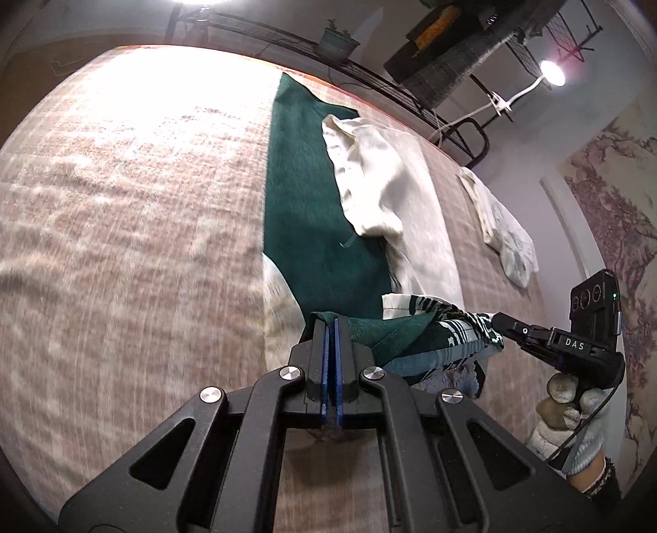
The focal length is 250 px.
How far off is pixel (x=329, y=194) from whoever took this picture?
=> 23.8 cm.
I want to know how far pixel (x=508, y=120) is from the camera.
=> 115.4 cm.
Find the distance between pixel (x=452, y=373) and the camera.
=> 20.8 cm.
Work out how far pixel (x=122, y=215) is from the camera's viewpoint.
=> 13.7 cm.
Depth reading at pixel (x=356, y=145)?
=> 27.8 cm.
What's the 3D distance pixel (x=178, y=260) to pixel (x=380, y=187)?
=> 20.0 cm.
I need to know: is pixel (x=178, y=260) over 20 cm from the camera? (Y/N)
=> N.
